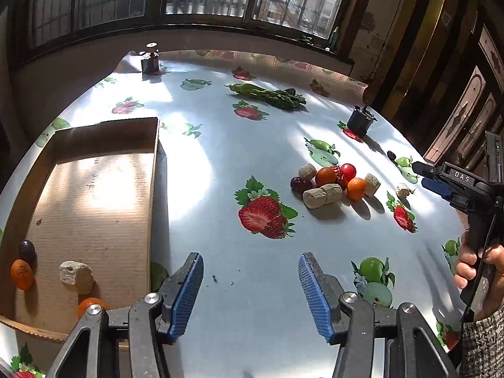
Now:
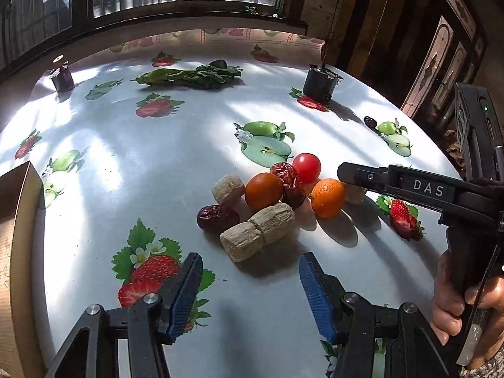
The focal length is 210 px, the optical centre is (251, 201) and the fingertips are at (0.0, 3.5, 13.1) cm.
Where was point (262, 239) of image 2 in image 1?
[325, 198]
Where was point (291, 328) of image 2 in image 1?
[336, 250]
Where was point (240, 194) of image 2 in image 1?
[313, 175]
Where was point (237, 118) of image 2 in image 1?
[305, 134]
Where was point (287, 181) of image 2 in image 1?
[338, 175]
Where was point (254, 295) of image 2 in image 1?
[317, 228]
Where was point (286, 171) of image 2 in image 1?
[338, 170]
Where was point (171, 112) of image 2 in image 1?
[261, 119]
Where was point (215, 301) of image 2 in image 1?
[297, 225]
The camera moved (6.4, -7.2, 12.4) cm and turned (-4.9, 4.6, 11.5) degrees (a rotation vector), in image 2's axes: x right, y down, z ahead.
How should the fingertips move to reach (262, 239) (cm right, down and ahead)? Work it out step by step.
In image 1: (325, 198)
Lens distortion: small
Without the rotation = (325, 198) rotated by (4.9, -4.6, -11.5) degrees = (303, 168)
Parallax in y = 168 - 239 = -71 px
Pixels from centre = 168 - 201 = -33 px
Depth = (focal length × move down - pixels from centre × move ahead) / parallax = (210 × (-7.2) - (-33) × 12.4) / (-71) = (-1512 - (-409.2)) / (-71) = -1102.8 / (-71) = 15.5 cm
Right of the camera = (x - centre x) × depth / focal length = (262 - 251) × 15.5 / 210 = 0.8 cm
Down from the camera = (y - centre y) × depth / focal length = (239 - 201) × 15.5 / 210 = 2.8 cm
Offset = (right, down, depth) - fingertips = (0.8, 2.8, 15.5) - (0.0, 3.5, 13.1) = (0.8, -0.7, 2.4) cm
Between the fingers? no
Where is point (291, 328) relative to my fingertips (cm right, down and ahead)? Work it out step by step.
In image 1: (336, 250)
Lens distortion: too large to triangulate
Depth by eye ≈ 12.8 cm
Right of the camera ≈ 2.9 cm
Down from the camera ≈ 9.1 cm
Offset = (right, down, depth) - fingertips = (2.9, 9.1, 12.8) - (0.0, 3.5, 13.1) = (2.9, 5.6, -0.3) cm
Between the fingers? no
